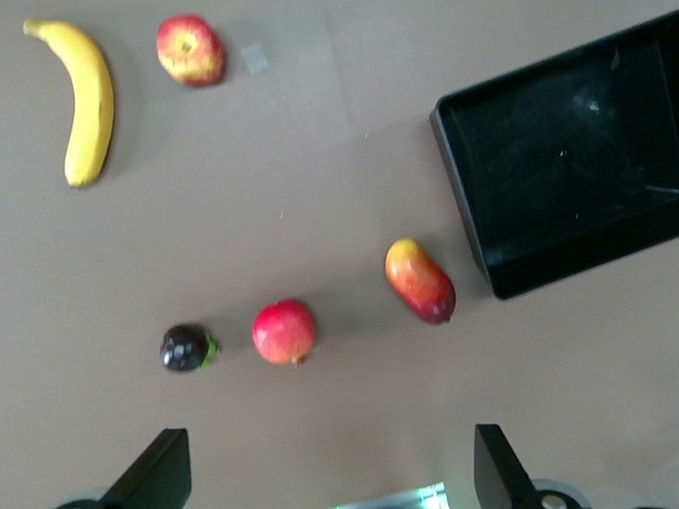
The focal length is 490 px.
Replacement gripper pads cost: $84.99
[request] please estimate depth for the banana at (x=87, y=101)
[reply] Approximately 56.7 cm.
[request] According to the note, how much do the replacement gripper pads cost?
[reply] $84.99
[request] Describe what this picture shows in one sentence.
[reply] A banana, an apple, a mango-like fruit, a small pomegranate-like fruit and a small dark eggplant-like item lie on a grey-brown surface near a black tray, with dark gripper fingers at the bottom edge.
[request] Depth estimate for the spot at (x=104, y=116), please.
[reply] Approximately 57.8 cm.
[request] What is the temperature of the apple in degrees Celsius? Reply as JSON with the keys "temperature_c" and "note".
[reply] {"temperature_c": null, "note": "The temperature can't be told from a photo."}
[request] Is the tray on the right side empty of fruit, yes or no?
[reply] Yes, there is no fruit in it.
